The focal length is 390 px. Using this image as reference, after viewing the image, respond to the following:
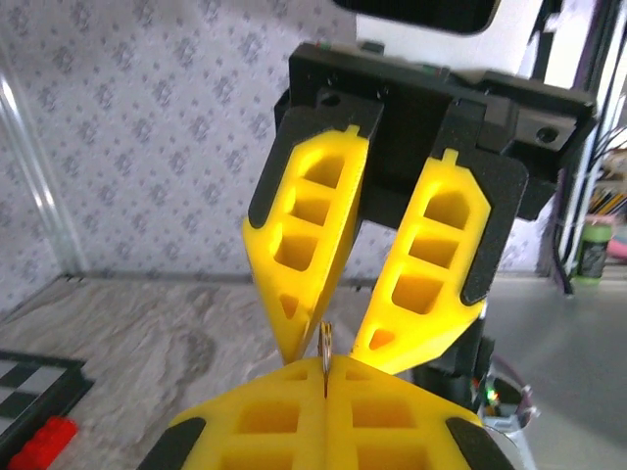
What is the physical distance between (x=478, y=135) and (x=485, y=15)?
0.100 feet

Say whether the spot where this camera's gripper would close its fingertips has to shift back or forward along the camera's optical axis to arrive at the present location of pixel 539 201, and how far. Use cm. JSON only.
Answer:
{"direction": "forward", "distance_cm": 3.8}

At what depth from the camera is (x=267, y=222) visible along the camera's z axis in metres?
0.105

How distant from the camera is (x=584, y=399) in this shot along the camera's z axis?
48.2cm

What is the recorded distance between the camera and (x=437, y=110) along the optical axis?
0.117 metres

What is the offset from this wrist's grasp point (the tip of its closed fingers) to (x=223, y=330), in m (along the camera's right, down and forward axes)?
(-0.159, 0.123, 0.547)

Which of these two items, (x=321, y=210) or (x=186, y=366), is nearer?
(x=321, y=210)

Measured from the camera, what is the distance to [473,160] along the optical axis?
10.5cm

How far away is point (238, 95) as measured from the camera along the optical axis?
67.5 cm

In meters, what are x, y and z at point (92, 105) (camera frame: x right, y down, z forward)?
(-0.425, -0.246, 0.717)

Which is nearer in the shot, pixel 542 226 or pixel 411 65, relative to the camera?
pixel 411 65

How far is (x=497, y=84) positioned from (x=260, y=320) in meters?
0.596

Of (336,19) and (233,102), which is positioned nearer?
(336,19)

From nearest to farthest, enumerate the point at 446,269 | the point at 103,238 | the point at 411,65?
the point at 446,269
the point at 411,65
the point at 103,238

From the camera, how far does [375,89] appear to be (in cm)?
11.9

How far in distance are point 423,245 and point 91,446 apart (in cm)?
53.0

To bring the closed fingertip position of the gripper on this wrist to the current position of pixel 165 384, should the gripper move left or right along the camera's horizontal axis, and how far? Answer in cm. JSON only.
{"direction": "left", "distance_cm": 21.8}

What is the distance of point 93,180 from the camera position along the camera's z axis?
2.582 feet

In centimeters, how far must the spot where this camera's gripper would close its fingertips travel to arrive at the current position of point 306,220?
4.4

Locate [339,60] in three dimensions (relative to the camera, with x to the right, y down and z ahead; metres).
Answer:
(0.007, -0.055, 0.121)

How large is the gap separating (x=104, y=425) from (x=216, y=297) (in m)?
0.285

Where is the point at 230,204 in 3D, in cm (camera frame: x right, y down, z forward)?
(-17.6, -6.3, 77.2)

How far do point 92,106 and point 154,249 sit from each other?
30.9 centimetres

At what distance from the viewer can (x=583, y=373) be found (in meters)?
0.517

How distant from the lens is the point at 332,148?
0.110 metres

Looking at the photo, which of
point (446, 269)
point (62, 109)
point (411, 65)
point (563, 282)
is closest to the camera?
point (446, 269)
